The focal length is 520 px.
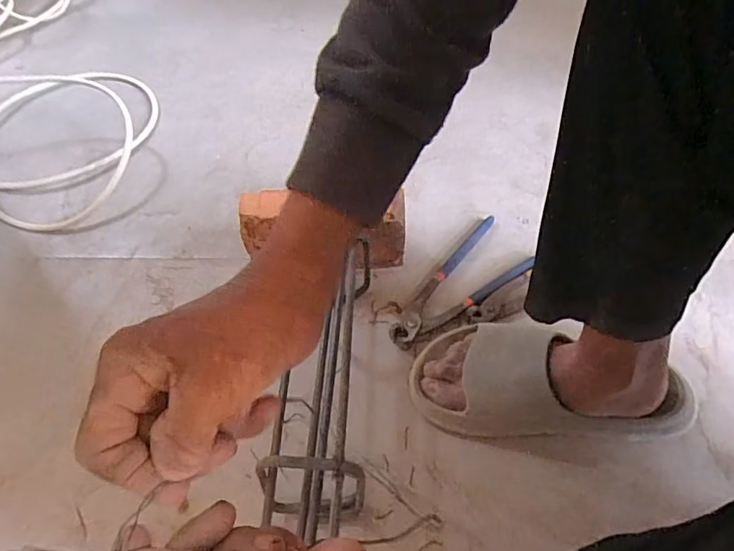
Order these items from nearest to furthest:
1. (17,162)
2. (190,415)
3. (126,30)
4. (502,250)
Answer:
(190,415)
(502,250)
(17,162)
(126,30)

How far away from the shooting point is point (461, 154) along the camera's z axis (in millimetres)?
741

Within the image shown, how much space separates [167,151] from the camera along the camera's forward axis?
77.5 centimetres

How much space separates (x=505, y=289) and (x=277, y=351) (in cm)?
42.4

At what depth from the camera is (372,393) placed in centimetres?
55.7

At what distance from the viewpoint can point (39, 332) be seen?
61.3cm

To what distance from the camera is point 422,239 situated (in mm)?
666

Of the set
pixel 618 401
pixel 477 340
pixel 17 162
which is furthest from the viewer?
pixel 17 162

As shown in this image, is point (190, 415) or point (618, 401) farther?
point (618, 401)

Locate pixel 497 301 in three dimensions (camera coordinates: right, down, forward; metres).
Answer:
(0.152, 0.030, 0.603)

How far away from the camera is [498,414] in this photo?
0.509 metres

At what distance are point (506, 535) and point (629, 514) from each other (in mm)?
115

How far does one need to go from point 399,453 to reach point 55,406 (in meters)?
0.369

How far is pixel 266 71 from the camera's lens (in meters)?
0.898

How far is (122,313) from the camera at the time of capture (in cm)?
61.0

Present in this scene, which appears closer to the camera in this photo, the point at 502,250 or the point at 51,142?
the point at 502,250

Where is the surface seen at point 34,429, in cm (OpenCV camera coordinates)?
(-34.9, 16.1, 54.2)

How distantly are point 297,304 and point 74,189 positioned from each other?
2.102 ft

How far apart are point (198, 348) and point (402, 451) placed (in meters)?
0.350

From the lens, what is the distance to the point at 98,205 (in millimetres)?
727

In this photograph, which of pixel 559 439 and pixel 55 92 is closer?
pixel 559 439

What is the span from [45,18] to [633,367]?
1.169 m

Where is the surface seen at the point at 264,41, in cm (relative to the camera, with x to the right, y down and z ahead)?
(-18.8, -42.6, 94.3)
